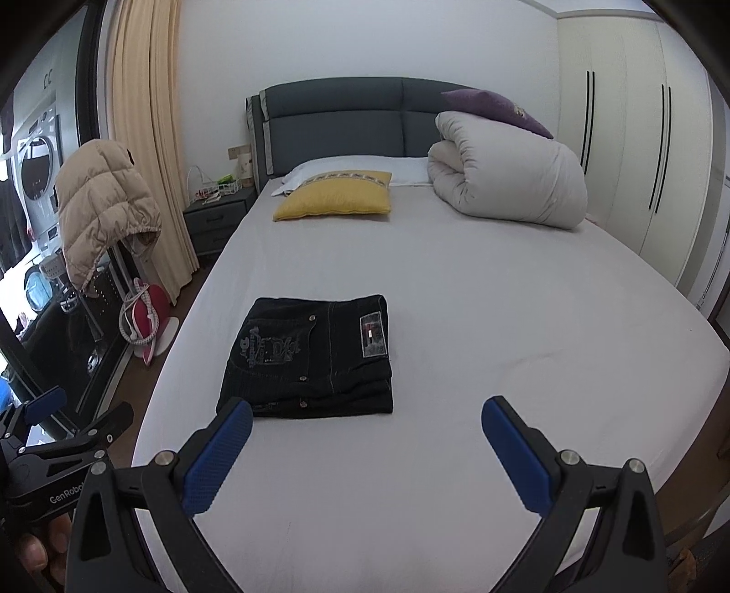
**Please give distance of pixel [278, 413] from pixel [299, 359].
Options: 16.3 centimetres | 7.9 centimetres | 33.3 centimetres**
7.9 centimetres

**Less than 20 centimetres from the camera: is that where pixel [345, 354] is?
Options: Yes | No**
No

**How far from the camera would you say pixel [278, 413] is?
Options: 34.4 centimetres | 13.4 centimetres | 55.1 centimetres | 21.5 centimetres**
34.4 centimetres

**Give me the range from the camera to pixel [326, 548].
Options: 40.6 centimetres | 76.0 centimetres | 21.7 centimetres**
21.7 centimetres

